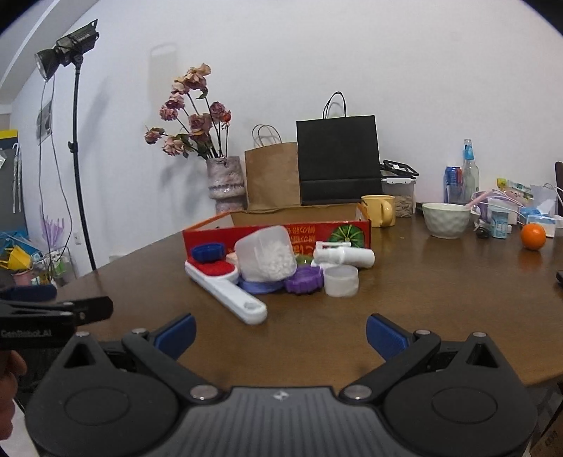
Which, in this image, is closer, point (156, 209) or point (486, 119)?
point (486, 119)

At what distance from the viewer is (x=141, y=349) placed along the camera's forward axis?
72 mm

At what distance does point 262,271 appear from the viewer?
0.320m

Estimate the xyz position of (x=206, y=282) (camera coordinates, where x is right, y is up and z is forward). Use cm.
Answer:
(-10.3, -3.8, 34.0)

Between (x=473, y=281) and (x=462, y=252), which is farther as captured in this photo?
(x=462, y=252)

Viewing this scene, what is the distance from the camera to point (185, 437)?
0.039 m

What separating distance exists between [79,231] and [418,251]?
6.146ft

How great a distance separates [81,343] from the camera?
6.5cm

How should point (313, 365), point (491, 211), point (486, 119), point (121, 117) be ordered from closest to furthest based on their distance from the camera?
point (313, 365), point (491, 211), point (486, 119), point (121, 117)

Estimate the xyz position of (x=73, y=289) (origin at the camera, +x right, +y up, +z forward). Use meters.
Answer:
(-0.434, -0.074, 0.410)

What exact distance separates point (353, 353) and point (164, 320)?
0.220 m

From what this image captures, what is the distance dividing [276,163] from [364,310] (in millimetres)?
692

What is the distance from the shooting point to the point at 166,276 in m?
0.442

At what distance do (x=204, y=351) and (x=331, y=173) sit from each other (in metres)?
0.668

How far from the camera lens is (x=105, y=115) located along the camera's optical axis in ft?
3.433

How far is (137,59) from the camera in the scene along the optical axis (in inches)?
35.44

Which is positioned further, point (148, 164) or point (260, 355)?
point (148, 164)

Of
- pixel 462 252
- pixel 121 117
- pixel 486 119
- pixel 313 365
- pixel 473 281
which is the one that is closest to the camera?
pixel 313 365

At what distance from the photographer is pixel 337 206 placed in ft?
1.976

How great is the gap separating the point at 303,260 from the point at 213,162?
2.041 ft

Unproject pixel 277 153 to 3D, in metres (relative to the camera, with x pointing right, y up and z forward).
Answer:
(-0.020, 0.340, 0.841)

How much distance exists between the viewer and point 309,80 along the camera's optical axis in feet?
2.544

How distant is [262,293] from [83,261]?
5.737ft
